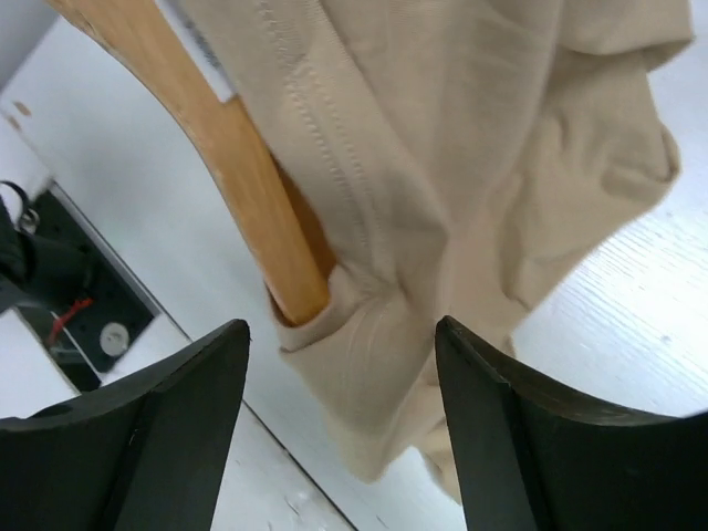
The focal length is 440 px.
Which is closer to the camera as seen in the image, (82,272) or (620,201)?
(620,201)

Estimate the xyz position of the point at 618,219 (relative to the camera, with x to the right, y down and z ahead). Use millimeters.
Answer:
(173, -32, 286)

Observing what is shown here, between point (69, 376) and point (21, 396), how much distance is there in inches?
2.22

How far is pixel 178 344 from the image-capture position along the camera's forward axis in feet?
1.236

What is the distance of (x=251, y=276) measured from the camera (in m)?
0.369

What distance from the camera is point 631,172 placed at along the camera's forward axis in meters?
0.275

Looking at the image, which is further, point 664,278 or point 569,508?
point 664,278

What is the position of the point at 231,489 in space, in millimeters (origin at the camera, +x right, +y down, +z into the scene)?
(-98, 173, 340)

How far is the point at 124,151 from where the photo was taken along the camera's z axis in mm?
430

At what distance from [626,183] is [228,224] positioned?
30.5 cm

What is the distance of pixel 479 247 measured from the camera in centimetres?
29.8

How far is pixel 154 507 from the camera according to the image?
8.2 cm

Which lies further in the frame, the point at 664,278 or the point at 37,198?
the point at 37,198

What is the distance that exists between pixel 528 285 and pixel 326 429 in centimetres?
18.0

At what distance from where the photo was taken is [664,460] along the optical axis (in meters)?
0.043

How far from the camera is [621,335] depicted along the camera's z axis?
0.286 metres

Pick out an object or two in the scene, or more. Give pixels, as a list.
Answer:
- hanger [227, 155]

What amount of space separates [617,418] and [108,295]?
43.0cm
